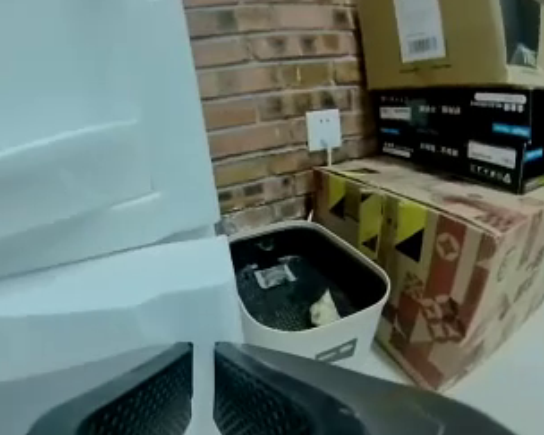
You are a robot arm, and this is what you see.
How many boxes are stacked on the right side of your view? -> Three boxes
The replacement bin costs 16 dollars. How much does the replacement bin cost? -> 16 dollars
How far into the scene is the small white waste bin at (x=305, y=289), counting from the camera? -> 45.9 centimeters
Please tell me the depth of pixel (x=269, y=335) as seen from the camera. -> 28.0 centimeters
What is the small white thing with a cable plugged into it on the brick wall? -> It is a wall power outlet.
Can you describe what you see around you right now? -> I see a white bin with a dark inside and a couple of bits of litter in it, standing in front of a brick wall. To its right is a stack of boxes, and on the left are large white surfaces. The dark fingers of my gripper are at the bottom of the view.
